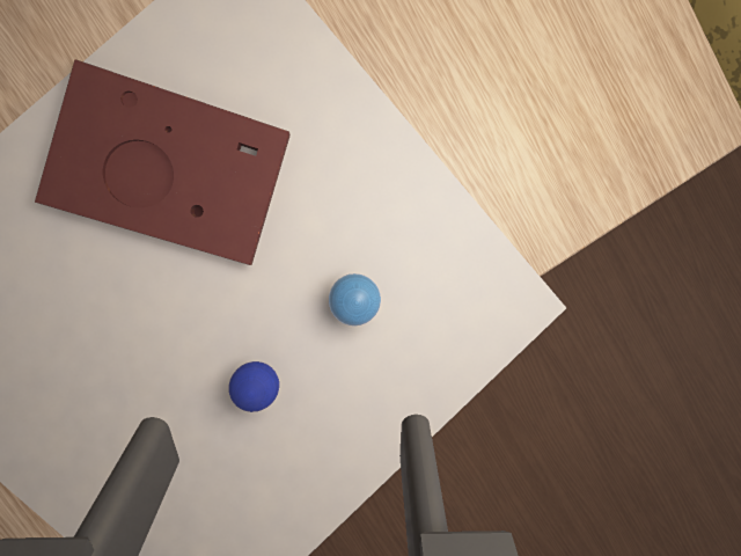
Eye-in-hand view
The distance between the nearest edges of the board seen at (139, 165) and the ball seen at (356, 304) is 0.069 metres.
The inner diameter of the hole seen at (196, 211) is 0.010 metres.
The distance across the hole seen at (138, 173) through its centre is 0.053 metres.
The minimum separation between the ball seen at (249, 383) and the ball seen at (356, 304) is 0.066 metres.
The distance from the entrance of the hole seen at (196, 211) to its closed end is 0.011 metres.
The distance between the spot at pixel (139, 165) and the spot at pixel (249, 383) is 0.193 metres.
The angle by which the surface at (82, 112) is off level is 0 degrees.
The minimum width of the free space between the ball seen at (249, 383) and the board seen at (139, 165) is 0.078 metres.
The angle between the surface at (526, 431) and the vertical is 90 degrees.
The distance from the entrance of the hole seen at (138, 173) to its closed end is 0.004 metres.
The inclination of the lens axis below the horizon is 83 degrees.
